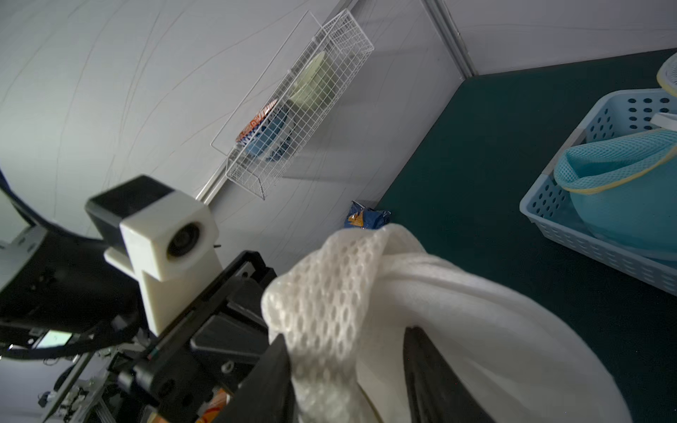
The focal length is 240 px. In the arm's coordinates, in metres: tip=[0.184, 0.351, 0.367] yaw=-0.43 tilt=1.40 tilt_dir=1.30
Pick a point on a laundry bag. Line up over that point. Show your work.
Laundry bag: at (329, 293)
Going straight down, the gripper lands: below the picture
Gap right in the picture ≈ 0.012 m
Gap up in the picture ≈ 0.003 m
Picture right, in the arm's axes = (cos(yaw), sin(yaw)) = (cos(-0.43), sin(-0.43)) = (0.909, -0.417)
Picture up, in the arm's axes = (-sin(yaw), cos(yaw)) = (0.417, 0.909)
Move = gap right × picture right + gap up × picture up = 0.012 × (0.909, -0.417) + 0.003 × (0.417, 0.909) = (0.012, -0.002) m
Goal = tip + move = (0.184, 0.351) + (0.012, -0.002) = (0.196, 0.349) m
Length of the move = √(0.012² + (-0.002)²) = 0.012 m
Already lined up (within 0.02 m)? 0.012 < 0.02, so yes
